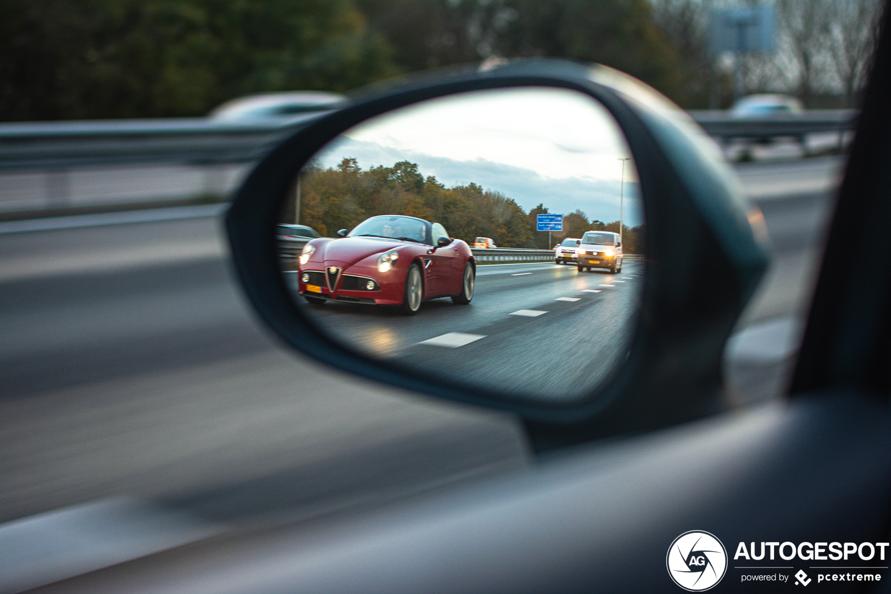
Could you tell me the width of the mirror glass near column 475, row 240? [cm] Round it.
That'd be about 16cm.

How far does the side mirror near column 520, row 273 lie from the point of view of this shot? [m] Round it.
0.51m.

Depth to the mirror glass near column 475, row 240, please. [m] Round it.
Somewhere near 0.51m.

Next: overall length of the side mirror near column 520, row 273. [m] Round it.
0.24m, roughly.

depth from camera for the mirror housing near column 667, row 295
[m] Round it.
That's 0.53m.

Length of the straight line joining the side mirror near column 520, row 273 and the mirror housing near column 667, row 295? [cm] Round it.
About 7cm apart.

